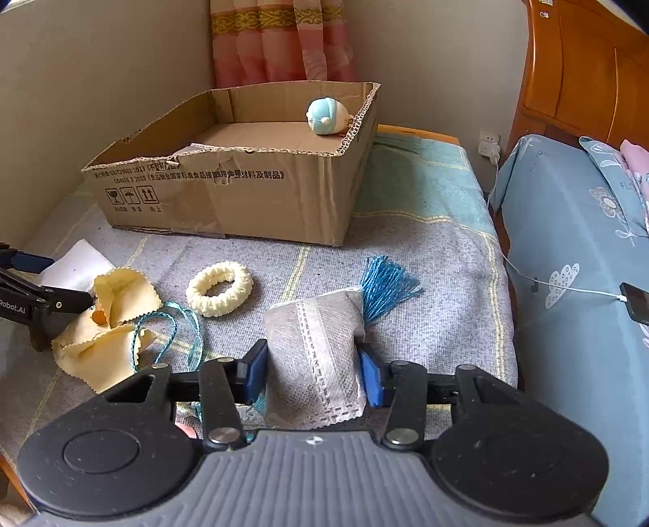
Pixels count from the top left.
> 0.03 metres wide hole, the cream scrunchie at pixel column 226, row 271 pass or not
No.
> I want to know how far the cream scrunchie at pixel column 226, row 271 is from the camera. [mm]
Somewhere near 212 millimetres.
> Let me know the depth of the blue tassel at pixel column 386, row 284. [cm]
19.9 centimetres from the camera.
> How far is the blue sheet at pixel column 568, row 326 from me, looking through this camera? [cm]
42.6 centimetres.
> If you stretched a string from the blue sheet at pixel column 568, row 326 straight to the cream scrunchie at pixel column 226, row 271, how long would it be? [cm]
Close to 60.8 centimetres.
